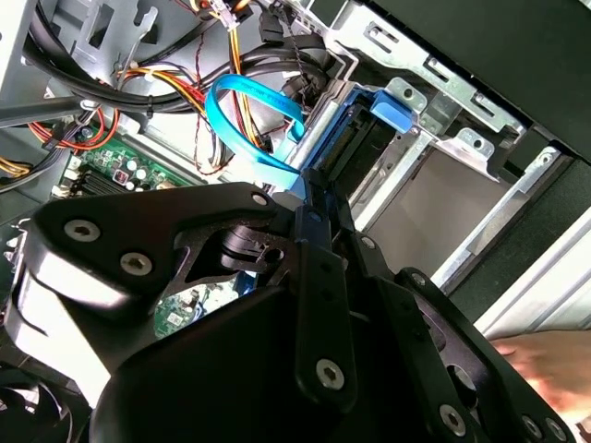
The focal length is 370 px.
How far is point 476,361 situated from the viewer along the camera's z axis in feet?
0.312

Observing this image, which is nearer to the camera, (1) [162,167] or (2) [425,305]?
(2) [425,305]

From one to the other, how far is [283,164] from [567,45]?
0.356 ft

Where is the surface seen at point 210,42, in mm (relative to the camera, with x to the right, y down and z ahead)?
(-64, -135, 277)

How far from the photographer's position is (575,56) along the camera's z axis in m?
0.123

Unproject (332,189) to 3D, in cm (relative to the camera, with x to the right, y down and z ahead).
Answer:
(1.6, -1.2, 14.9)

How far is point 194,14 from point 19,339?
26.3 cm

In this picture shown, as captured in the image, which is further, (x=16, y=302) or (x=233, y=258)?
(x=233, y=258)

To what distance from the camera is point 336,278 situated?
93 millimetres

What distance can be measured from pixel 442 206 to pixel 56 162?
0.999 ft

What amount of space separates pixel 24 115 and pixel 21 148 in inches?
4.75

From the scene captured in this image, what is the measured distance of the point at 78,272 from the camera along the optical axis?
2.61 inches

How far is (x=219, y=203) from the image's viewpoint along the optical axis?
0.102m

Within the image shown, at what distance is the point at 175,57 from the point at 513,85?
0.803 ft

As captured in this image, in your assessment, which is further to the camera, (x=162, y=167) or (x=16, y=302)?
(x=162, y=167)

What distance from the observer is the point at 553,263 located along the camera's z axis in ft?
1.136

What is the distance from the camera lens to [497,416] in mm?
82

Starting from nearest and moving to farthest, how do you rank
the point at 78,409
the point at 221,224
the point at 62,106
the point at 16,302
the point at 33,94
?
the point at 16,302, the point at 221,224, the point at 33,94, the point at 62,106, the point at 78,409

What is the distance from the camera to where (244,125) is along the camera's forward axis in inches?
9.33

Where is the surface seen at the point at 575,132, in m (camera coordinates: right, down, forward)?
(0.103, -0.032, 0.132)

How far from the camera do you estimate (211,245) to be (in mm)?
108

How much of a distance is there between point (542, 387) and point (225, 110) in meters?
0.380

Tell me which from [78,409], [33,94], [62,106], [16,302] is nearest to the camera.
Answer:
[16,302]
